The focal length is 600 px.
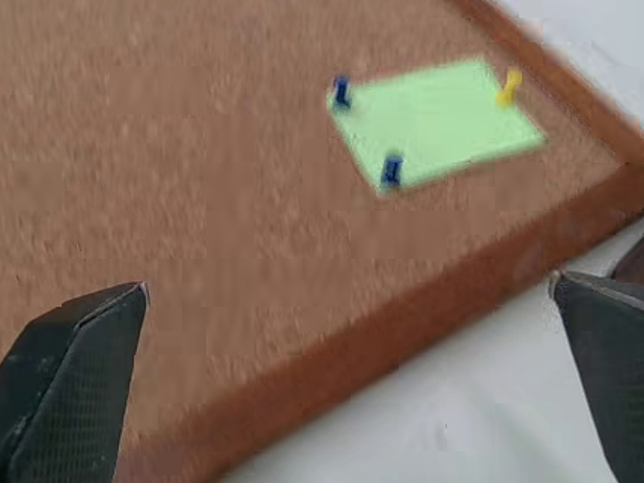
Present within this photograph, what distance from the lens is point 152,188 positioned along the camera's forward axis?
20.9 cm

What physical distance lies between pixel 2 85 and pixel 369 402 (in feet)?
0.606

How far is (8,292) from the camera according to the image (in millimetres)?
185

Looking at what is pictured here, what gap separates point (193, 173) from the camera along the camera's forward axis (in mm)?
213

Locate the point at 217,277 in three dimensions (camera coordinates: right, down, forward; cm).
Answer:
(-3.4, 1.2, 19.3)

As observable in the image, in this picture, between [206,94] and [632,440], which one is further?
[206,94]

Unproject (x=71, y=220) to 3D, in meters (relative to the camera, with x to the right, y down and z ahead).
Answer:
(-0.086, -0.007, 0.199)

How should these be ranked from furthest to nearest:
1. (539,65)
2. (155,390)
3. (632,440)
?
(539,65) > (155,390) > (632,440)

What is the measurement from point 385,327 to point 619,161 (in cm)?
12.3

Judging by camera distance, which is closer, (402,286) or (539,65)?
(402,286)

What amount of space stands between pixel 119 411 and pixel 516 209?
17.0 cm

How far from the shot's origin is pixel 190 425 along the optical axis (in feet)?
0.549

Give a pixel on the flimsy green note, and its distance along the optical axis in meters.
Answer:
(437,122), 0.238 meters

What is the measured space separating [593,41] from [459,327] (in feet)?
0.603

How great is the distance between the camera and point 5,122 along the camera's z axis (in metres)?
0.218

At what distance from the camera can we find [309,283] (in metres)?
0.196

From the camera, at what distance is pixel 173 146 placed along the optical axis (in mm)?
219

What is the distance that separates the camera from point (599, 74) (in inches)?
11.21
